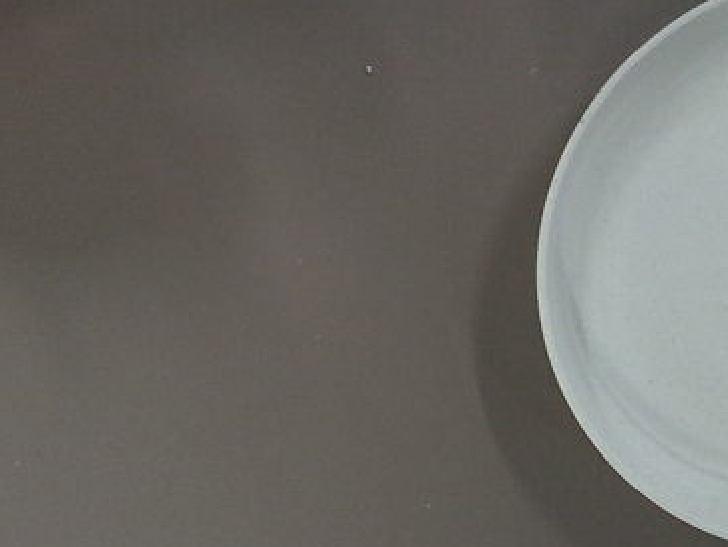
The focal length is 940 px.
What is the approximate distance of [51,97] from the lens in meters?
0.345

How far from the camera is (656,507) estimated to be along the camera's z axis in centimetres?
35.8

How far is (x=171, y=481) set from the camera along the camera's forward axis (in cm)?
34.8

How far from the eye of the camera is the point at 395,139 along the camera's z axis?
35.3cm

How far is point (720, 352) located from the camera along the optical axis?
357 millimetres

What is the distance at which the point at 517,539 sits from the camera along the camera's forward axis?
0.355 meters

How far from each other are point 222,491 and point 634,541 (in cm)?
15.8

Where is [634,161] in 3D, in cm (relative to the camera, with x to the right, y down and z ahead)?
(10.0, -4.1, 35.4)

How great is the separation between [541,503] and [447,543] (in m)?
0.039

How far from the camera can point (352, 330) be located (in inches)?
13.85

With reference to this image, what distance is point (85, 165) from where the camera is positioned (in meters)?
0.346

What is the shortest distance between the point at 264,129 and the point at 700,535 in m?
0.226

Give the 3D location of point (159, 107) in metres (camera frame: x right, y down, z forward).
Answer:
(-0.076, -0.062, 0.348)

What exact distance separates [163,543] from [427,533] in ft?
0.327

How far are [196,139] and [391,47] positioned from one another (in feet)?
0.264

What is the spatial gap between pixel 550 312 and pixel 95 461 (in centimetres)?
17.8

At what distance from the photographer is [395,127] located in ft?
1.157

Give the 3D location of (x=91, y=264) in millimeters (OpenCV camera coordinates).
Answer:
(-102, -3, 346)
